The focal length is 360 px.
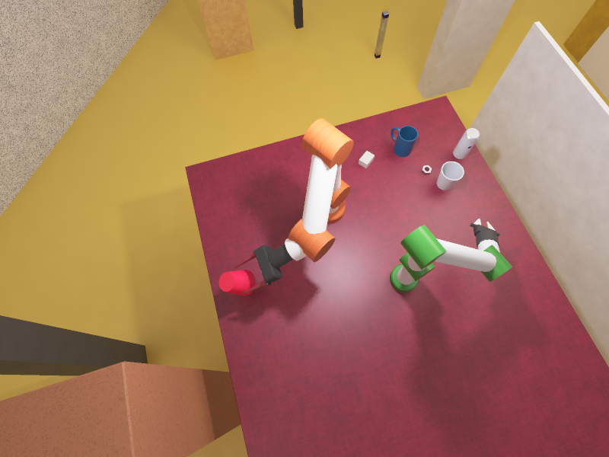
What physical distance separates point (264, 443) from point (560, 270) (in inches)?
54.97

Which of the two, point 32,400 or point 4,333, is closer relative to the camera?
point 32,400

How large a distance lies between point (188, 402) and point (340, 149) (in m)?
0.87

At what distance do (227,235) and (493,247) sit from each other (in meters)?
0.87

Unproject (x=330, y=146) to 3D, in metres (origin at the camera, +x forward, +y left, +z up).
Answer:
(0.912, -0.064, 0.205)

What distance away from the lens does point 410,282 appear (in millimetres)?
1192

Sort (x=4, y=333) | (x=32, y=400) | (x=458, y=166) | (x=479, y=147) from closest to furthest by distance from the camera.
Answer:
(x=32, y=400) → (x=4, y=333) → (x=458, y=166) → (x=479, y=147)

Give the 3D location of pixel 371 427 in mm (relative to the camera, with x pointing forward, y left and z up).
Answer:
(1091, -201, -595)

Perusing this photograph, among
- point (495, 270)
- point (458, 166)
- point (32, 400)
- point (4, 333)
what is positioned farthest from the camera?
point (458, 166)

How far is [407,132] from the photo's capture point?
1.41 m

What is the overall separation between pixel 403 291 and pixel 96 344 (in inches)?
50.89

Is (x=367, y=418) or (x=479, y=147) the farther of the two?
(x=479, y=147)

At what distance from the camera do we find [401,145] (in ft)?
4.57

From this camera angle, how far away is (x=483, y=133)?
181.3 cm

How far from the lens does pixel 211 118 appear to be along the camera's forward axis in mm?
2628

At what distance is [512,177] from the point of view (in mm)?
1698

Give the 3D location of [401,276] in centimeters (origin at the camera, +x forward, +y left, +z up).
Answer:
(118.1, -31.4, -15.4)

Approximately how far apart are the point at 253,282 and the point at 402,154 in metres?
0.77

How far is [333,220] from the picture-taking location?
132.2 cm

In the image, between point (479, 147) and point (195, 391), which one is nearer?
point (195, 391)

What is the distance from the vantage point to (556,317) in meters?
1.20

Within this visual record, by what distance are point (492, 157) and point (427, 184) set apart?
628 mm

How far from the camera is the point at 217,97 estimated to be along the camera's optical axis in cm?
269.9
